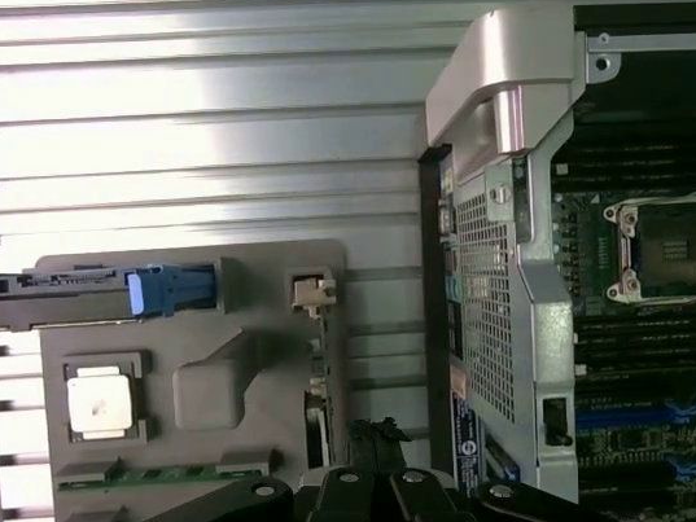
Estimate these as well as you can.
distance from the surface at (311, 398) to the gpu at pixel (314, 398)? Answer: roughly 0.2 cm
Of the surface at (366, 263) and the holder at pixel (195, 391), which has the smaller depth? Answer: the holder at pixel (195, 391)
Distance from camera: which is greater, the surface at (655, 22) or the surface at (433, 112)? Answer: the surface at (433, 112)
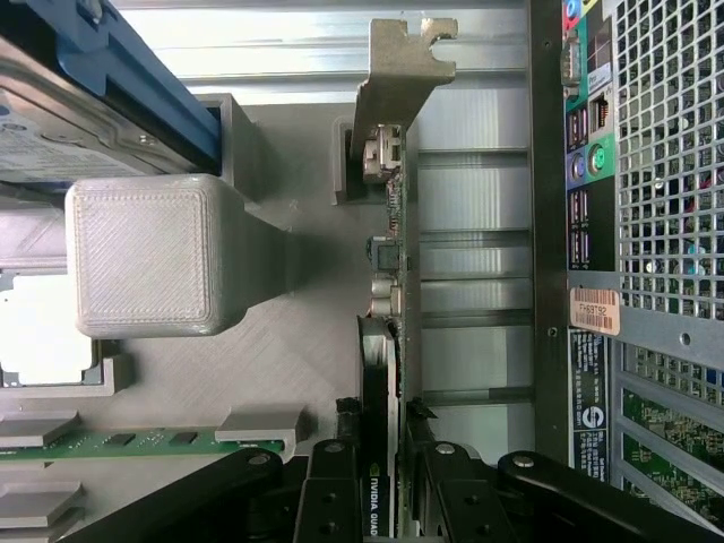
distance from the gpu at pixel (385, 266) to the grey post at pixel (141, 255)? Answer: roughly 8.5 cm
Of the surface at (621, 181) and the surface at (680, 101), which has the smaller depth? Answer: the surface at (680, 101)
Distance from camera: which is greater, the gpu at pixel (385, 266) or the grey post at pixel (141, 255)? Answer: the gpu
